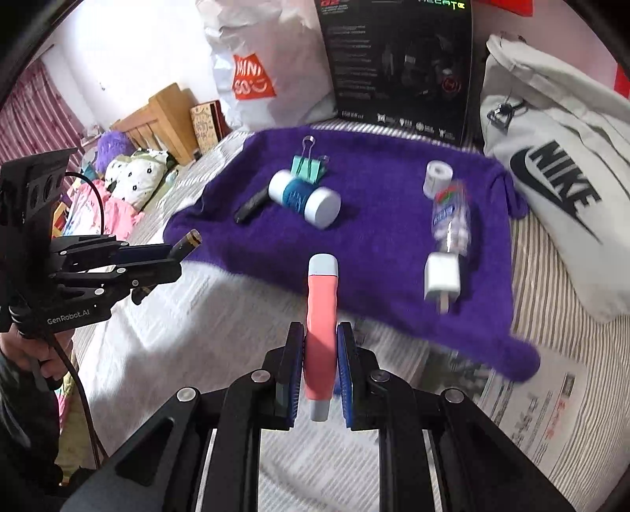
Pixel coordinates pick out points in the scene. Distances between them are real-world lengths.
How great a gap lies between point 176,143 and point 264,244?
2.732 ft

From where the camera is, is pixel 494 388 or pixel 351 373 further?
pixel 494 388

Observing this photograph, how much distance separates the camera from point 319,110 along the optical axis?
0.350m

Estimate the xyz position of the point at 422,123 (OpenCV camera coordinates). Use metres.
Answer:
(0.149, -0.212, 0.287)

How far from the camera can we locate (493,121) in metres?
0.200

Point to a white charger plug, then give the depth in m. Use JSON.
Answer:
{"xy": [442, 282], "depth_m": 0.161}

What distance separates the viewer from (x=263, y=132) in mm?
318

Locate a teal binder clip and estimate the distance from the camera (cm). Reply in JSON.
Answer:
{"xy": [310, 166], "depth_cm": 27.1}

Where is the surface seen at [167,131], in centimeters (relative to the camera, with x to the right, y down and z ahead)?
(-57.7, -51.8, 67.5)

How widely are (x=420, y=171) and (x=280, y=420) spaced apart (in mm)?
280

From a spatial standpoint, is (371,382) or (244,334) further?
(244,334)

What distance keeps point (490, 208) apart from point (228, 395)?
25.4 cm

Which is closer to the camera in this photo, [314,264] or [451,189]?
[314,264]

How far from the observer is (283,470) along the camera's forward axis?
13.3 cm

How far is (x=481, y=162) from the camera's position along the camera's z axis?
0.681ft

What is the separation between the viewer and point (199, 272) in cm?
24.9

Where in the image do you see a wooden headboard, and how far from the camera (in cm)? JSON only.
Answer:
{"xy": [165, 118], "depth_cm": 60.0}

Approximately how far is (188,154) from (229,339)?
840mm

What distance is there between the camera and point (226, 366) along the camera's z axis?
18.8 centimetres

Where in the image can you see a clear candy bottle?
(451,213)

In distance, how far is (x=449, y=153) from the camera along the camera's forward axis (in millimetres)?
225

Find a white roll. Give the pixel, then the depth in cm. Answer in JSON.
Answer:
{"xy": [438, 177], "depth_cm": 21.0}
